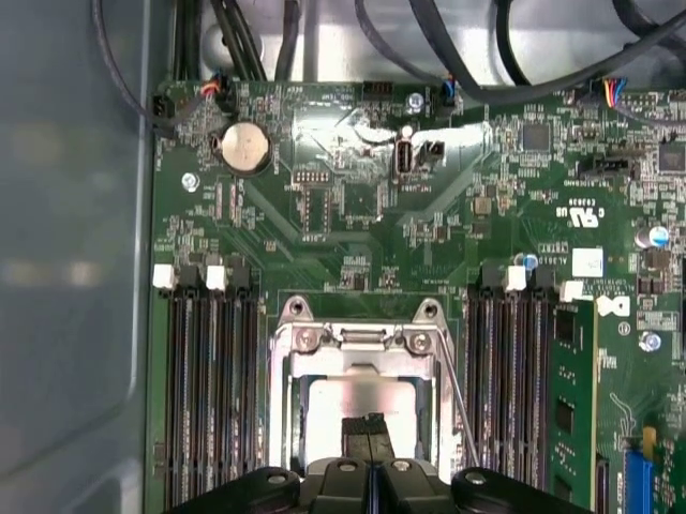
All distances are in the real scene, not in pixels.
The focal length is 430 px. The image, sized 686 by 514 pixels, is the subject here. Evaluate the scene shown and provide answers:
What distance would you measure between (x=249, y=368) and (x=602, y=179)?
0.554 feet

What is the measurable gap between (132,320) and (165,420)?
4.4cm

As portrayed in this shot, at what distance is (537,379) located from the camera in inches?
6.80

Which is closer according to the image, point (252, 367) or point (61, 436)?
point (61, 436)

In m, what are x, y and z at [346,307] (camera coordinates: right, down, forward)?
(0.002, 0.019, 0.178)

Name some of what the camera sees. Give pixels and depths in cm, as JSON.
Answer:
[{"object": "case wall", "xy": [64, 269], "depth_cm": 12.9}, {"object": "cpu cover", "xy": [359, 369], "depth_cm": 17.0}, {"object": "motherboard", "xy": [354, 225], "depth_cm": 17.9}, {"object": "green memory module", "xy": [568, 407], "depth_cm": 15.7}]

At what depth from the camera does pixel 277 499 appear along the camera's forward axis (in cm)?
9.7

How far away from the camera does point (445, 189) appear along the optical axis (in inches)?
7.05

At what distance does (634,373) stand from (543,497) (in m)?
0.112

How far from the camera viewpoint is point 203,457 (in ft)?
0.576

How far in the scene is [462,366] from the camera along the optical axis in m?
0.175

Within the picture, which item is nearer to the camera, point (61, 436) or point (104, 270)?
point (61, 436)

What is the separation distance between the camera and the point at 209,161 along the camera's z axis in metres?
0.180

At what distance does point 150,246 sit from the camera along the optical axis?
18.0cm

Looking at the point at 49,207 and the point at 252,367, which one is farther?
the point at 252,367

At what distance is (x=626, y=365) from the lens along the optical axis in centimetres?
17.7

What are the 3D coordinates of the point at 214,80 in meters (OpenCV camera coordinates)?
(-0.048, -0.069, 0.161)
